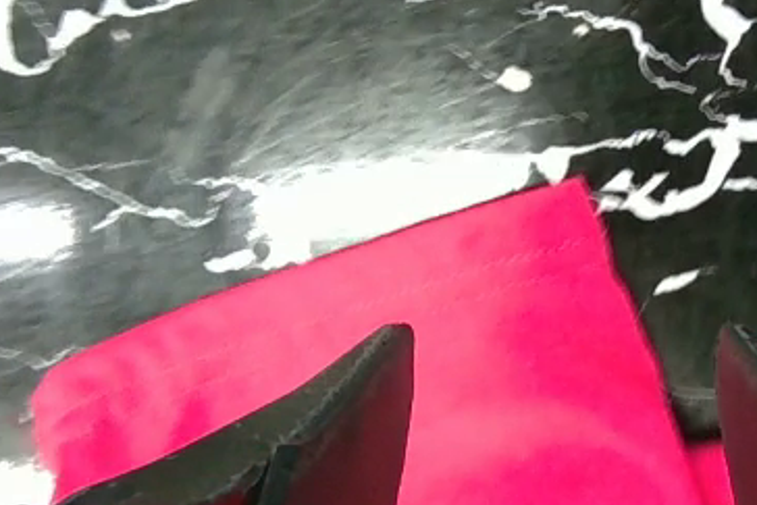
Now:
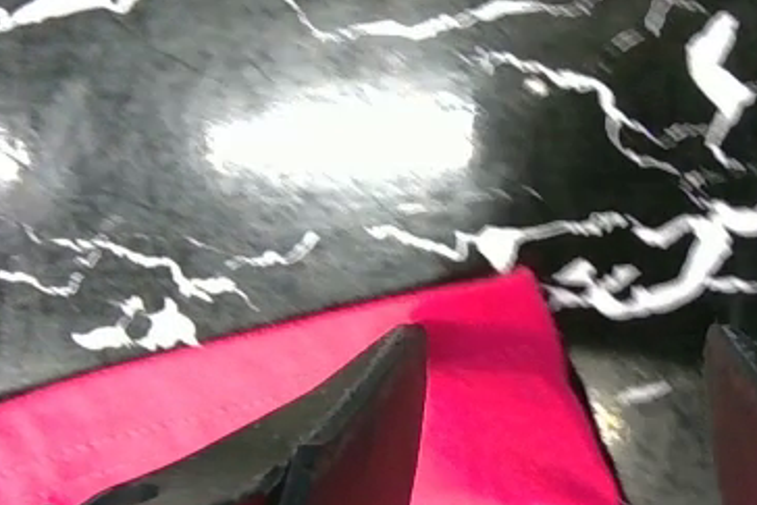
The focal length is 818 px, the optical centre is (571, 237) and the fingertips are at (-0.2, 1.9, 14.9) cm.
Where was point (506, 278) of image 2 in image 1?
[560, 190]
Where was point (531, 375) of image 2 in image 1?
[581, 273]
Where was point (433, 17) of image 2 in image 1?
out of view
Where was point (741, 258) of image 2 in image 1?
[750, 161]
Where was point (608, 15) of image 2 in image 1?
out of view
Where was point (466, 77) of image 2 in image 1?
[526, 26]
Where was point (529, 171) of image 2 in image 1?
[578, 99]
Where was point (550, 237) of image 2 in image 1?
[591, 153]
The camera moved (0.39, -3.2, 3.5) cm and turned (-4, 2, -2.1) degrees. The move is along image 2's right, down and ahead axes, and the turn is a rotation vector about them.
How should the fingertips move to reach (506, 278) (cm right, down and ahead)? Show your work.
Same point in image 1: (560, 190)
Lens distortion: small
With the camera's turn undone = (560, 190) rotated by (4, -2, 2.1) degrees = (534, 131)
Disparity in y = 131 - 278 = -147 px
Pixels from centre = 131 - 237 = -106 px
Depth = (focal length * move down - pixels from centre * move ahead) / disparity = (818 * (-3.2) - (-106) * 3.5) / (-147) = (-2617.6 - (-371)) / (-147) = -2246.6 / (-147) = 15.3 cm
Right of the camera = (x - centre x) * depth / focal length = (506 - 571) * 15.3 / 818 = -1.2 cm
Down from the camera = (y - centre y) * depth / focal length = (278 - 237) * 15.3 / 818 = 0.8 cm
From the fingertips = (right, down, depth) - fingertips = (-1.2, 0.8, 15.3) - (-0.2, 1.9, 14.9) = (-1.0, -1.1, 0.4) cm
Between the fingers? maybe
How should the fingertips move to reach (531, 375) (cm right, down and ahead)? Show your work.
Same point in image 1: (581, 273)
Lens distortion: small
With the camera's turn undone = (581, 273) rotated by (4, -2, 2.1) degrees = (552, 216)
Disparity in y = 216 - 375 = -159 px
Pixels from centre = 216 - 237 = -21 px
Depth = (focal length * move down - pixels from centre * move ahead) / disparity = (818 * (-3.2) - (-21) * 3.5) / (-159) = (-2617.6 - (-73.5)) / (-159) = -2544.1 / (-159) = 16.0 cm
Right of the camera = (x - centre x) * depth / focal length = (531 - 571) * 16.0 / 818 = -0.8 cm
Down from the camera = (y - centre y) * depth / focal length = (375 - 237) * 16.0 / 818 = 2.7 cm
From the fingertips = (right, down, depth) - fingertips = (-0.8, 2.7, 16.0) - (-0.2, 1.9, 14.9) = (-0.6, 0.8, 1.1) cm
Between the fingers? maybe
